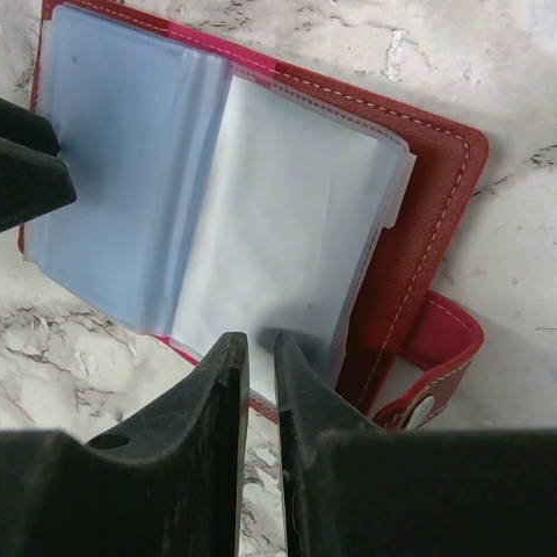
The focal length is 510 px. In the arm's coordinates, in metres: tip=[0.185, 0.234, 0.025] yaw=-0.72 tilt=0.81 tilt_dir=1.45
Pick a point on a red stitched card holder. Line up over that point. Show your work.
Red stitched card holder: at (410, 325)
Going straight down, the gripper lands at: (283, 332)
Error right in the image ≈ 0.043 m
Error up in the image ≈ 0.011 m
Image right, in the arm's axes = (cos(yaw), sin(yaw)) = (cos(-0.72), sin(-0.72)) = (0.752, -0.659)
Image up, in the arm's axes = (-sin(yaw), cos(yaw)) = (0.659, 0.752)
Move = error right × image right + error up × image up = 0.043 × (0.752, -0.659) + 0.011 × (0.659, 0.752) = (0.040, -0.020) m
Goal = tip + move = (0.185, 0.234) + (0.040, -0.020) = (0.225, 0.214) m
Length of the move = √(0.040² + (-0.020)²) = 0.045 m
Lined up already (within 0.02 m)? 0.045 ≥ 0.02, so no
